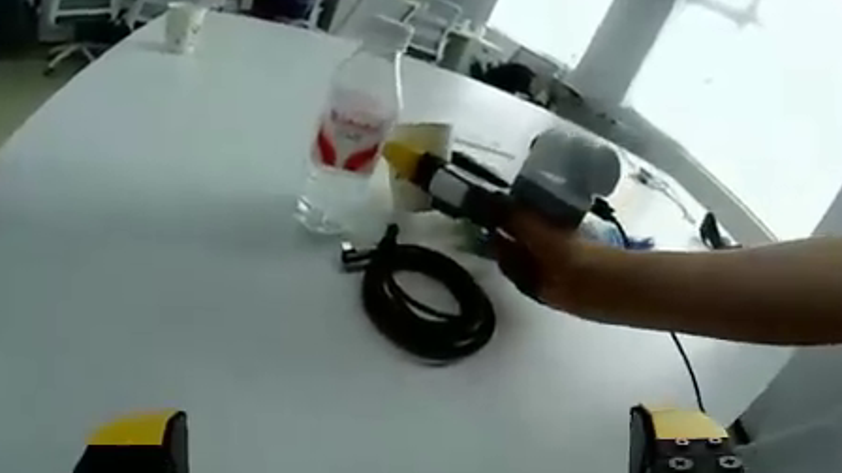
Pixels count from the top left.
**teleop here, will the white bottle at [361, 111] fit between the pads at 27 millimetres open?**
no

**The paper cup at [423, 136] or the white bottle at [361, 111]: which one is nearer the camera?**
white bottle

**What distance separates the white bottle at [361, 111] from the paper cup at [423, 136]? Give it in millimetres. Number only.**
73

